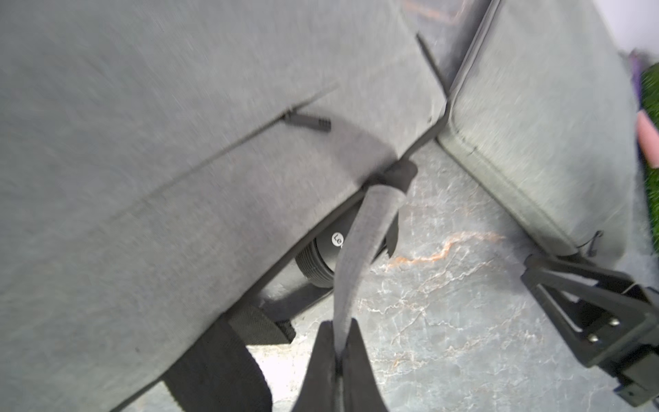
Along the camera's viewing axis, point (320, 116) is 6.2 in out.
Given point (119, 266) and point (598, 221), the farther one from the lens is point (598, 221).
Point (145, 175) lies at roughly 4.7 in from the camera.
